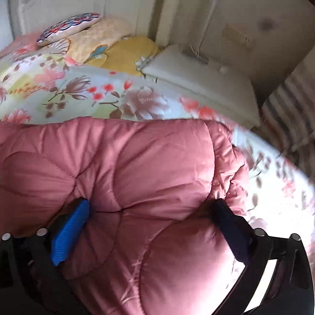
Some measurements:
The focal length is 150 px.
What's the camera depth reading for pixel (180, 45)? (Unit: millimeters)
608 mm
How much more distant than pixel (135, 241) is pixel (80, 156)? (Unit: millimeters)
21 mm
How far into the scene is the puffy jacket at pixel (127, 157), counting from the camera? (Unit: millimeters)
100 mm
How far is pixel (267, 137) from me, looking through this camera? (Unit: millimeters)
485 mm
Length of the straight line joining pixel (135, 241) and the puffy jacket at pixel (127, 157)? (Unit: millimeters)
55 mm
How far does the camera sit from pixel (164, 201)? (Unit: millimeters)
91 mm
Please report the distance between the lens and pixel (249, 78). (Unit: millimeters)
610 mm
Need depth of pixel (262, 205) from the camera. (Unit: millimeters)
163 mm
